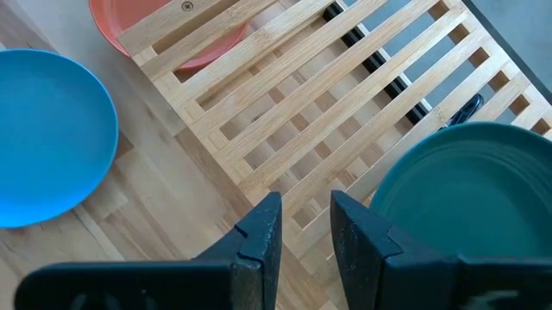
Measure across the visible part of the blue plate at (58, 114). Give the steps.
Real size ≈ 18.2 cm
Edges: (59, 55), (59, 214)
Size in the image = 214 − 55 = 159 px
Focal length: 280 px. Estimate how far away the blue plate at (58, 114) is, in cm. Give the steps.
Distance from the camera = focal length × real size ÷ size in the image = 280 × 18.2 ÷ 159 = 32.1 cm
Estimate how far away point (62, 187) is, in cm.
32.5
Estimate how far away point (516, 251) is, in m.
0.20
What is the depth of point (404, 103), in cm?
22.3
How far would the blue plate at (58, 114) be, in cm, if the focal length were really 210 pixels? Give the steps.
Distance from the camera = focal length × real size ÷ size in the image = 210 × 18.2 ÷ 159 = 24.0 cm
